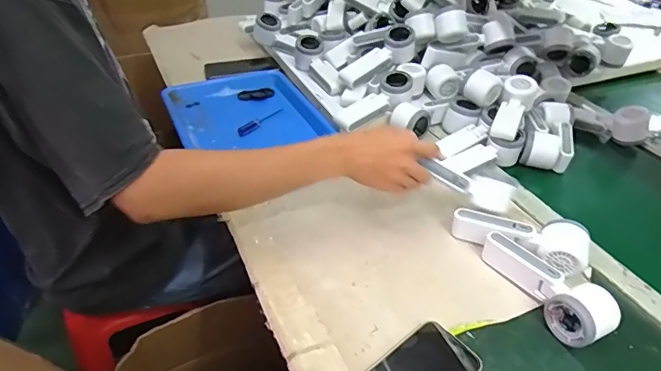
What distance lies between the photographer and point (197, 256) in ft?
2.637

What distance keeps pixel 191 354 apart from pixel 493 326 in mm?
667

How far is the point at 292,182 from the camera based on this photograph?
57.0cm

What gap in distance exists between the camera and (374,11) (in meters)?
1.006

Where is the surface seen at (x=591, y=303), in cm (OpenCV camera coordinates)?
(29.0, 13.1, 49.0)

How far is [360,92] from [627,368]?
0.603 m

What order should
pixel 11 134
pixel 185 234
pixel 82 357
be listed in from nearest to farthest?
1. pixel 11 134
2. pixel 185 234
3. pixel 82 357

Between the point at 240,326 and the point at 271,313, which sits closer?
the point at 271,313

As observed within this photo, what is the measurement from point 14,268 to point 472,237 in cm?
113.6

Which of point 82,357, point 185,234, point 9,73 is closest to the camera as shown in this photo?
point 9,73

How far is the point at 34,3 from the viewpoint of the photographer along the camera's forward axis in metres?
0.480

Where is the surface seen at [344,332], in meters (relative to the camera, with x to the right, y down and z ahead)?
(0.016, 0.168, 0.504)

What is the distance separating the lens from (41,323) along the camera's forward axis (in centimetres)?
132.2

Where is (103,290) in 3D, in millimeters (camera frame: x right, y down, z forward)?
(-389, 182, 769)

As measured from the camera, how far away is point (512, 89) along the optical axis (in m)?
0.820

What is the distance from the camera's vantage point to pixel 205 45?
49.60 inches

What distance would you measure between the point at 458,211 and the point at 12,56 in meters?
0.532

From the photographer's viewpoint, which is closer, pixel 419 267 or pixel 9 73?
pixel 9 73

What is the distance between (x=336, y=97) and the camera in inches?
35.48

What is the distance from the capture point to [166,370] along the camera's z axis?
920 mm

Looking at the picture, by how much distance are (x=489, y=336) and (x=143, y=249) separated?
0.546 m

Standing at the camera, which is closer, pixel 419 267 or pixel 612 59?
pixel 419 267

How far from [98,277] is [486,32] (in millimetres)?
858
